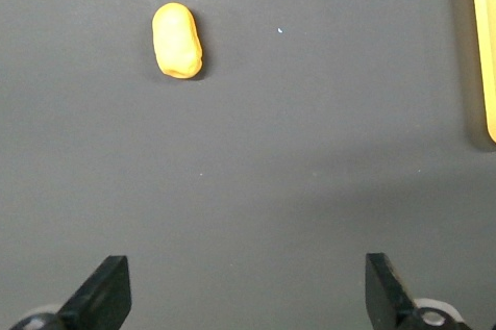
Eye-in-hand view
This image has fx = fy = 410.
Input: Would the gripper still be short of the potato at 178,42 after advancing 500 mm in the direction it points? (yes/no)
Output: no
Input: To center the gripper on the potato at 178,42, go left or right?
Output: Left, no doubt.
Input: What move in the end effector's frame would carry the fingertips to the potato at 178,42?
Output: The gripper should go 106 mm to the left, 138 mm up and 338 mm forward.
